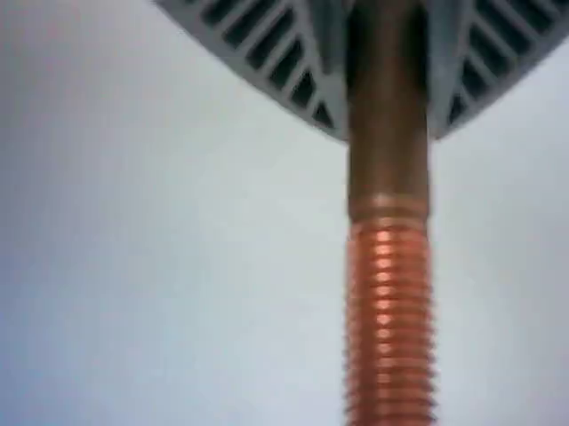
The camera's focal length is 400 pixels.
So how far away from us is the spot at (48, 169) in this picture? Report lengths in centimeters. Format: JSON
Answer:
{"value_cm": 26.8}
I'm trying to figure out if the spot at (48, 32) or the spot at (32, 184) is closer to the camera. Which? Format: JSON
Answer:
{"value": "spot at (48, 32)"}
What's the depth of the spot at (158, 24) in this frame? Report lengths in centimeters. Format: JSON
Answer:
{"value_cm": 22.3}
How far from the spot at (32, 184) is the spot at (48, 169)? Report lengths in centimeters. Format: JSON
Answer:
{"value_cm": 1.7}
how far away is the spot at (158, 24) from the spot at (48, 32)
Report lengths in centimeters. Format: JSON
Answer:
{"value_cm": 6.9}
